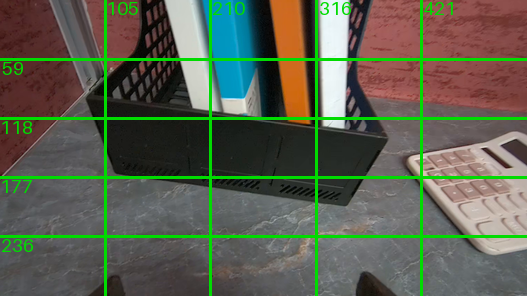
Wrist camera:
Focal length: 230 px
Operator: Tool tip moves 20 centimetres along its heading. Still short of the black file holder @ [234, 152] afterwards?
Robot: no
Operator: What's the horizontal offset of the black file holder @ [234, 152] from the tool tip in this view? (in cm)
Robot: left 0.5 centimetres
